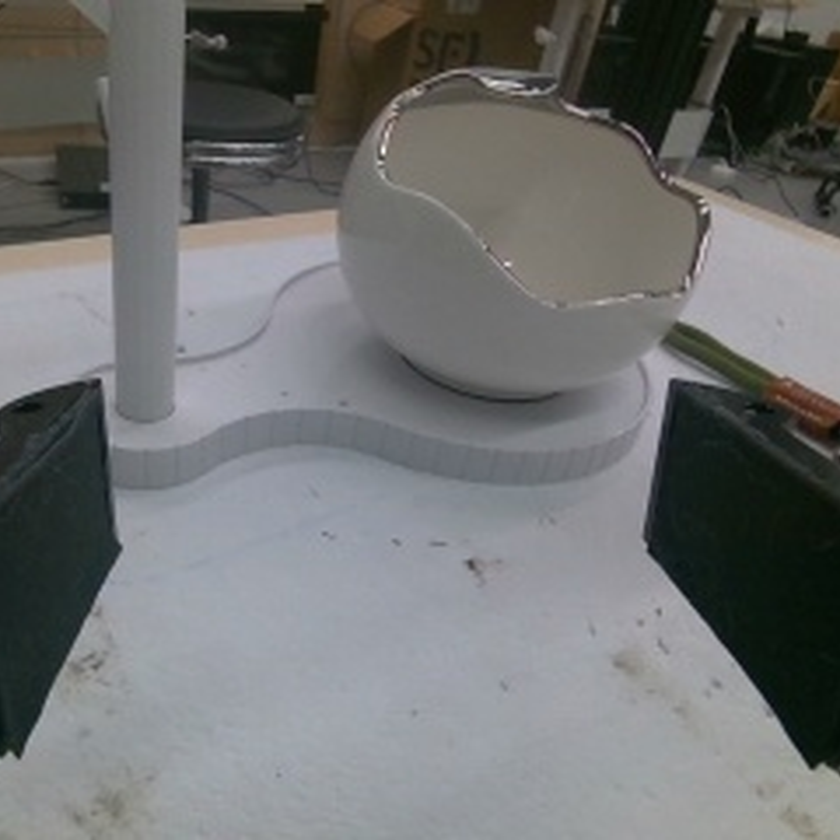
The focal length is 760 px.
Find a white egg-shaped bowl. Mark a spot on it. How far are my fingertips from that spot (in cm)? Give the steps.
Where the fingertips would meet: pixel (380, 470), depth ≈ 11.4 cm
White egg-shaped bowl: pixel (523, 236), depth ≈ 34.4 cm
Forward = object depth - fingertip depth = 34.4 - 11.4 = 23.0 cm
Right of the fingertips ≈ 8.4 cm
Down from the fingertips ≈ -9.1 cm
Total distance = sqrt(forward^2 + right^2 + down^2) = sqrt(23.0^2 + 8.4^2 + (-9.1)^2) = 26.1 cm
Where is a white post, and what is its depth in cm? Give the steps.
Pixel: (138, 180)
Edges: (113, 211), (180, 211)
Size in the image = 180 - 113 = 67 px
Physical size ≈ 1.9 cm
Distance = focal length * physical size / size in the image = 760 * 1.9 / 67 = 21.6 cm
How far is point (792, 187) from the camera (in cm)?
335.0
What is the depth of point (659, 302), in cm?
25.5
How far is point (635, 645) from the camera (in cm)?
22.4
